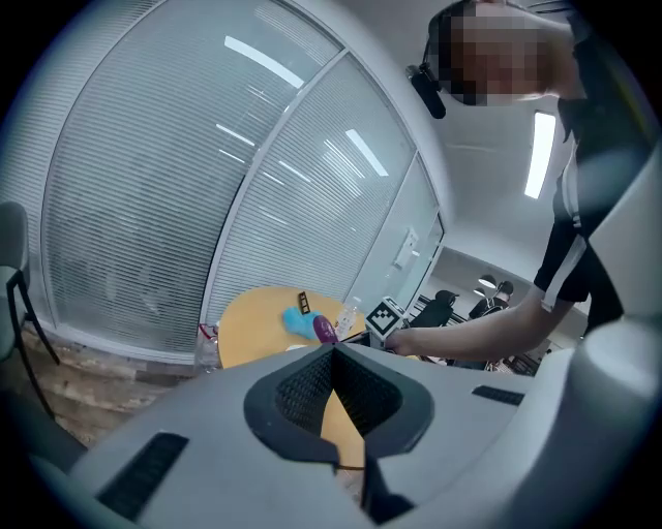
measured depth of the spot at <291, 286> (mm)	1053
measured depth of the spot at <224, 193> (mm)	632
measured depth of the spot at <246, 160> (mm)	627
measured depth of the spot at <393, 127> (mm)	1038
